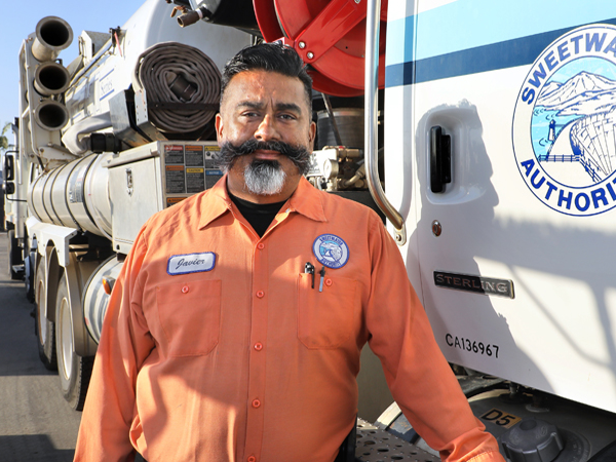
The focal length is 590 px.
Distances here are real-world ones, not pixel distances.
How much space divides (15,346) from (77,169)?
2.72 m

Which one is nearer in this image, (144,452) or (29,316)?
(144,452)

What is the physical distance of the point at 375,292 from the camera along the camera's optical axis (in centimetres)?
164

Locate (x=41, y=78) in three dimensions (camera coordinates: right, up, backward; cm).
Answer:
(-311, 178, -696)

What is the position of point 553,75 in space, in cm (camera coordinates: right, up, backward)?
(59, 37, -138)

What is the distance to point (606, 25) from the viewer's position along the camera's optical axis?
128cm

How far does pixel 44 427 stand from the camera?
454 cm

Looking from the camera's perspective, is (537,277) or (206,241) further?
(206,241)

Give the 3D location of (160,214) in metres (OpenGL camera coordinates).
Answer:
(-0.45, 0.05, -1.82)

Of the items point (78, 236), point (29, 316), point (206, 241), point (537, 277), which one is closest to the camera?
point (537, 277)

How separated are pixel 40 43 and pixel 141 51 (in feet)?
11.4

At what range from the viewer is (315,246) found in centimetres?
165

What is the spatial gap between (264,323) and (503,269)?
65cm

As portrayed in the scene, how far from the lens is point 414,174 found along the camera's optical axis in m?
1.77

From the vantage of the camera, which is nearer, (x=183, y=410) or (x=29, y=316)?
(x=183, y=410)

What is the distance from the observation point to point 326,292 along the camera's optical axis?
160 cm

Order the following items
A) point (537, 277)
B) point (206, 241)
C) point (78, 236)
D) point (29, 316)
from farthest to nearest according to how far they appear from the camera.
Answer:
1. point (29, 316)
2. point (78, 236)
3. point (206, 241)
4. point (537, 277)

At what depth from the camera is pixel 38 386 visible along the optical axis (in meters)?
5.52

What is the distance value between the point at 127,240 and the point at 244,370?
92.1 inches

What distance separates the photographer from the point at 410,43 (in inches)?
69.7

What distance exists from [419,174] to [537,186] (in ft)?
1.33

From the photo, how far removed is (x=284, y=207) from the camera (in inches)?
68.0

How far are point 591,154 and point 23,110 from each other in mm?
8583
